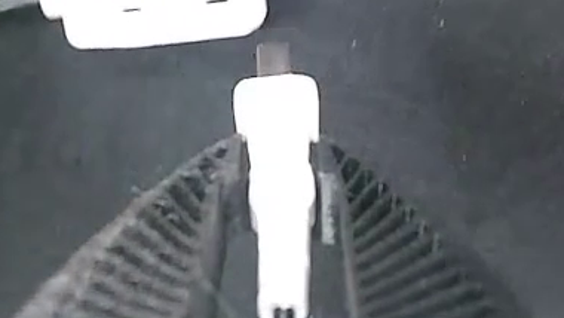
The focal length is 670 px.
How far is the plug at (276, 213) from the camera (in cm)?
12.3
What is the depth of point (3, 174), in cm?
19.3
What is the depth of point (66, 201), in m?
0.194
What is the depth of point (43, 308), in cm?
8.4
